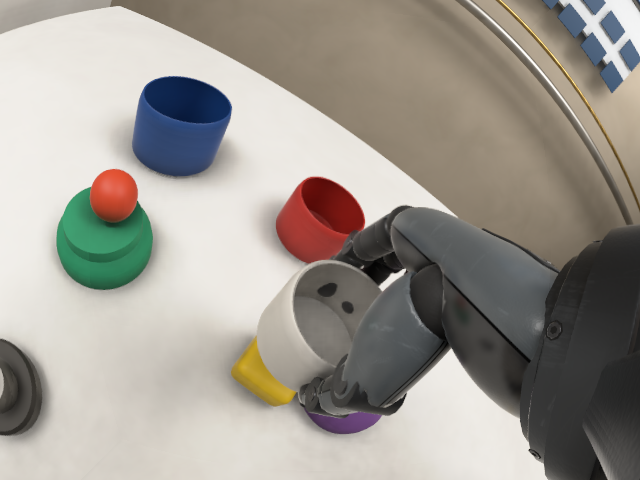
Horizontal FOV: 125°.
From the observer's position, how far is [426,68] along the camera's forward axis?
133.6 cm

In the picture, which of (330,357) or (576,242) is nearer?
(330,357)

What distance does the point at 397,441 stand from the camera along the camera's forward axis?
0.269 metres

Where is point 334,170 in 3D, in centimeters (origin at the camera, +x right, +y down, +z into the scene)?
(2.6, -12.7, 52.5)

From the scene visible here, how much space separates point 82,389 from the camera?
154 millimetres

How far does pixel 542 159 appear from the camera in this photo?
1.417m

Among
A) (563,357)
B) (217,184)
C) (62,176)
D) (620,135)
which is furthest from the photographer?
(620,135)

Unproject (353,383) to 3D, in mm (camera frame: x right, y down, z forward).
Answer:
(12, 51, 95)

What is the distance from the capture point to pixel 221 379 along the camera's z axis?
8.89 inches

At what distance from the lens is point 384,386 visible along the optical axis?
3.47 inches

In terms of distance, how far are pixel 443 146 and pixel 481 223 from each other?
636mm

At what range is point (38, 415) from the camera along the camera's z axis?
118mm

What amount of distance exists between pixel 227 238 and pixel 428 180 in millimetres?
1693

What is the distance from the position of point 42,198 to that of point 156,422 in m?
0.250

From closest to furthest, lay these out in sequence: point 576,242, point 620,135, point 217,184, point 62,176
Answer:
point 62,176 → point 217,184 → point 620,135 → point 576,242

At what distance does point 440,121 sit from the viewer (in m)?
1.505

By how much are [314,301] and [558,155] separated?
1970 mm

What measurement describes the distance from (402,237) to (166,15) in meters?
2.271

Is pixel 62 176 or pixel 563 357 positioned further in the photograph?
pixel 62 176

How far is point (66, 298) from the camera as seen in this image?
0.184 metres

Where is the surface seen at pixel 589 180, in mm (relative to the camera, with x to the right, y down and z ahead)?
(1807, -399, 1355)

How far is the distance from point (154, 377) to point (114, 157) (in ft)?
0.853

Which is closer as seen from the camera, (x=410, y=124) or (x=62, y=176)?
(x=62, y=176)
